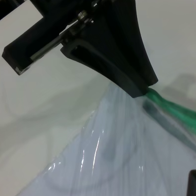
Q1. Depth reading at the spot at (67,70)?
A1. That's 20.0 inches.

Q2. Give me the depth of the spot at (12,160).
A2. Maybe 16.6 inches.

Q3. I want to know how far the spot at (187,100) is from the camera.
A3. The depth is 14.0 inches.

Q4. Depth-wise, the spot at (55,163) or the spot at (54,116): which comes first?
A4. That would be the spot at (55,163).

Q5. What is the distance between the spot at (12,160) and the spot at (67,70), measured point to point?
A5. Somewhere around 6.8 inches.

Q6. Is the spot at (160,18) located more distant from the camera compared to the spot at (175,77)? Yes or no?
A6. yes

